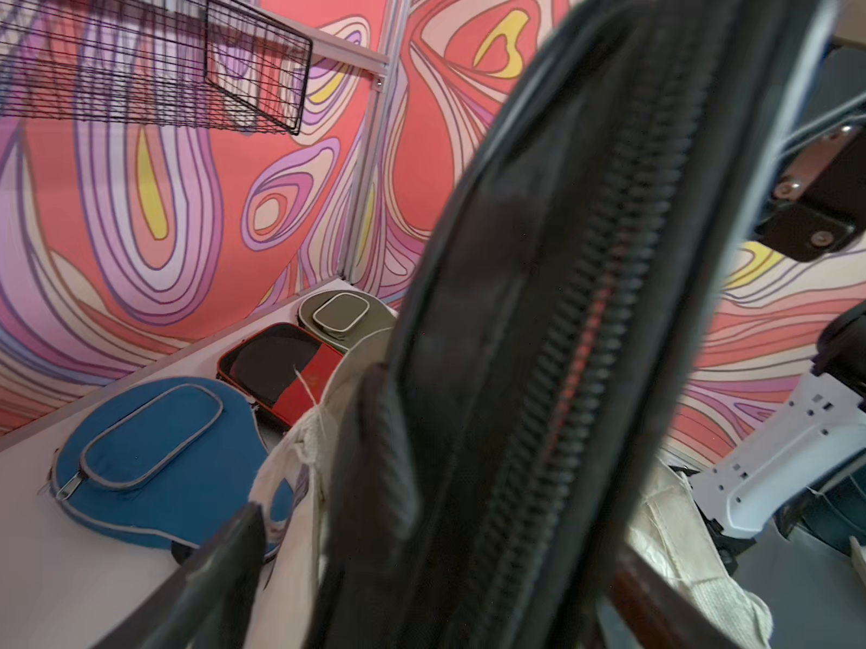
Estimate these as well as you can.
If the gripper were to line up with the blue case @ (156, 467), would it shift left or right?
Left
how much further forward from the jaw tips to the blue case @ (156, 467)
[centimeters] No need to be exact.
23 centimeters
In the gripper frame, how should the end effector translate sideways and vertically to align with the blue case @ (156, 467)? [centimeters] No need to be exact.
28 centimeters to the left, then 24 centimeters down
